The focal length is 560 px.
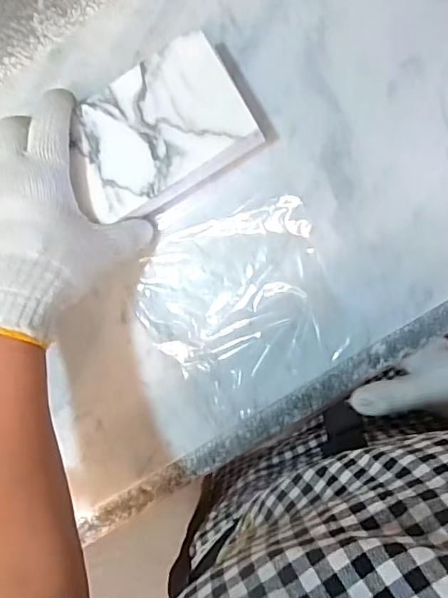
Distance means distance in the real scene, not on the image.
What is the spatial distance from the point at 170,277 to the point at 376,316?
156 millimetres

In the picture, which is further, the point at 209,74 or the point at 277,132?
the point at 277,132

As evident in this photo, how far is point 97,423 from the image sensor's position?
1.442 ft

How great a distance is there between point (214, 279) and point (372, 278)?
0.117 metres

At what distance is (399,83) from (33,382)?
0.313m

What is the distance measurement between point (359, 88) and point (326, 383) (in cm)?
21.4

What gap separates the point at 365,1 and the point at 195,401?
30.9cm

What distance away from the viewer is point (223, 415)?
42.7 centimetres

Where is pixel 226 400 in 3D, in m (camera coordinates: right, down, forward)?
(0.002, 0.078, 0.425)

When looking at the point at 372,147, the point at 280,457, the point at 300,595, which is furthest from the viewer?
the point at 280,457

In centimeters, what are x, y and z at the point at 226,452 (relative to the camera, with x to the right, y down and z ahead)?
(0.2, 12.3, 44.1)

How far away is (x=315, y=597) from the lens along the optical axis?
0.593 ft

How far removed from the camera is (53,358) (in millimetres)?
437

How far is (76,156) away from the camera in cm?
38.6

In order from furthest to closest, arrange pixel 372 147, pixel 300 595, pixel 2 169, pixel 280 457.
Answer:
1. pixel 280 457
2. pixel 372 147
3. pixel 2 169
4. pixel 300 595

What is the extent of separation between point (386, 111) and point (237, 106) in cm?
10.8

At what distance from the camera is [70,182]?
1.203ft

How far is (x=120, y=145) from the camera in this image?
38.2 centimetres

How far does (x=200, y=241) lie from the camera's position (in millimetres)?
420

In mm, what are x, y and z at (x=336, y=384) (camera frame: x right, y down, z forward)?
(87, 66, 426)

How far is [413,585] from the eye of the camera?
0.169 meters

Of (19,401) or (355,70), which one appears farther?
(355,70)

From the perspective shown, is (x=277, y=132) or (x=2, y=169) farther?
(x=277, y=132)
